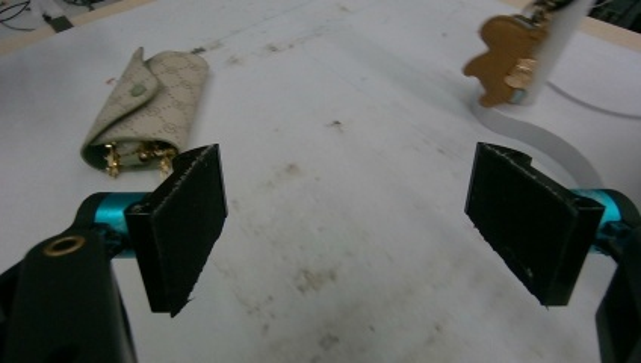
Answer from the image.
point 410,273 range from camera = 16.7 cm
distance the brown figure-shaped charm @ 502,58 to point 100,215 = 21.6 cm
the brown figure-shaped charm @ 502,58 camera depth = 19.5 cm
